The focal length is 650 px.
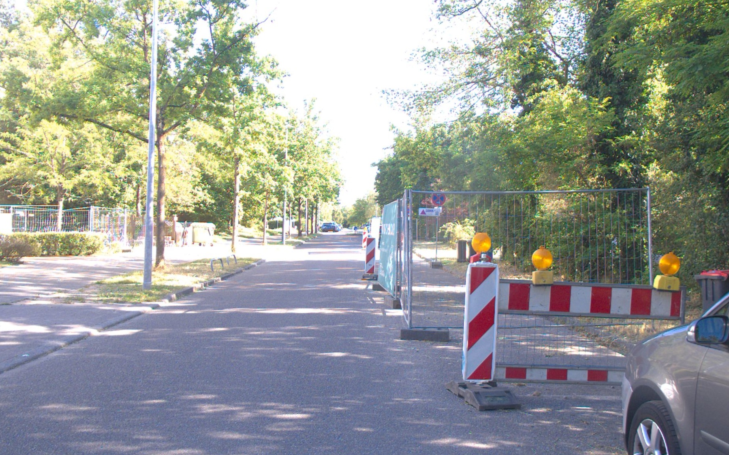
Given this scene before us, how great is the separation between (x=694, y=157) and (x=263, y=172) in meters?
35.7

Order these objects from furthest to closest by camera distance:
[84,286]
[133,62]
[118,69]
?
1. [118,69]
2. [133,62]
3. [84,286]

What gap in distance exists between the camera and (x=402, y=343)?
8719 millimetres

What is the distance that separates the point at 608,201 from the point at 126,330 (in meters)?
9.84

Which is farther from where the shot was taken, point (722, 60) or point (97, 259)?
point (97, 259)

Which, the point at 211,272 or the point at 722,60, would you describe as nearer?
the point at 722,60

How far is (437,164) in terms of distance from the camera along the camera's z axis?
1006 inches

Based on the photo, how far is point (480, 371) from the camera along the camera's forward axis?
6.09 m

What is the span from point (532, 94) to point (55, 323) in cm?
1424

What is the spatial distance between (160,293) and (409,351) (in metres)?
7.93

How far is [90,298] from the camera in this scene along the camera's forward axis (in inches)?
526

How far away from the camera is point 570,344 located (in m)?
8.89

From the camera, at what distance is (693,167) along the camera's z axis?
10.2 m

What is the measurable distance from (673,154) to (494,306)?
6.64 metres

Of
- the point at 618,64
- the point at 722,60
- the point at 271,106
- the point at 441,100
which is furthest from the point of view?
the point at 271,106

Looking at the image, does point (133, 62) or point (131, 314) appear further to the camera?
point (133, 62)

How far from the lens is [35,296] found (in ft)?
43.7

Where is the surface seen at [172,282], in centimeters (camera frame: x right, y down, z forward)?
(-487, 133, 1664)

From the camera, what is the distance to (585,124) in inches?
536

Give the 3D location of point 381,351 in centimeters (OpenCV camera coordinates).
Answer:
(21, 146, 810)

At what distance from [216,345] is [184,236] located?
1273 inches

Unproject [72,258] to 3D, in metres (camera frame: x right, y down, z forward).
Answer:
(-11.12, 1.11, 24.99)

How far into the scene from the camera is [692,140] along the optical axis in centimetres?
1037
